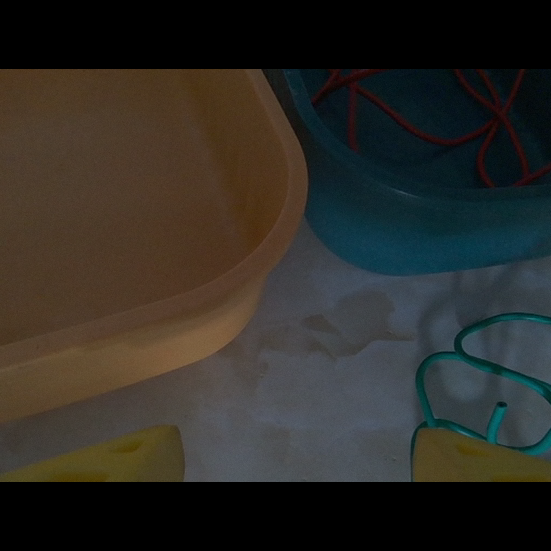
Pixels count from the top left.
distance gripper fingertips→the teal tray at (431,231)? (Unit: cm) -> About 8.9 centimetres
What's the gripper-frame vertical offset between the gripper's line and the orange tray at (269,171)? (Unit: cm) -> 4.6 centimetres up
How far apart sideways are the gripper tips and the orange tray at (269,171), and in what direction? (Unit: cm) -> 1.0 centimetres to the left
